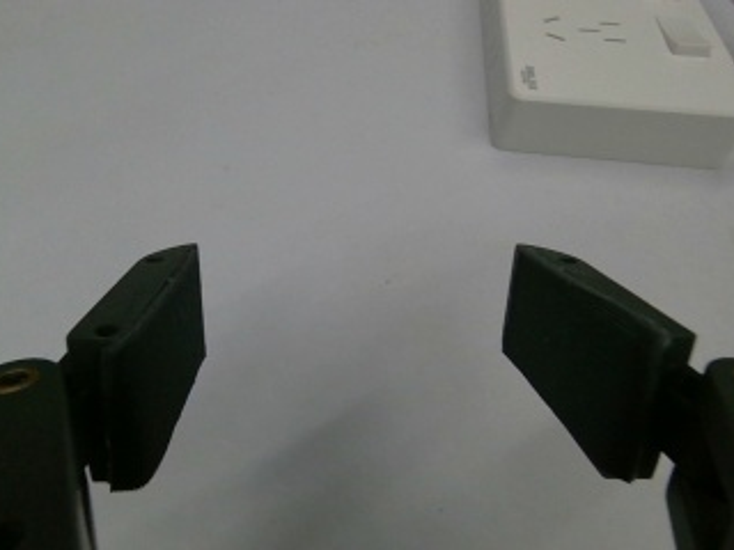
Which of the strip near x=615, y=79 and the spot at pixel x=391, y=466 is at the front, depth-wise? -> the spot at pixel x=391, y=466
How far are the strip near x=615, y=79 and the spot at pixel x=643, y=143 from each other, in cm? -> about 2.6 cm
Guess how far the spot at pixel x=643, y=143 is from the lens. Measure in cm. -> about 19.5 cm
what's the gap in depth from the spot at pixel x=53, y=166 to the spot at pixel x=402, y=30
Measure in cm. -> about 6.6 cm
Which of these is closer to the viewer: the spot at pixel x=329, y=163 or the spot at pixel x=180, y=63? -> the spot at pixel x=329, y=163
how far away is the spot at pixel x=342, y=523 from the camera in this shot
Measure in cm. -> about 12.2 cm
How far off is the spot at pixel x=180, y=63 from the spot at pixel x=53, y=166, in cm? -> about 8.0 cm
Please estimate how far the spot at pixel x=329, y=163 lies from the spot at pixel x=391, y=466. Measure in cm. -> about 11.5 cm
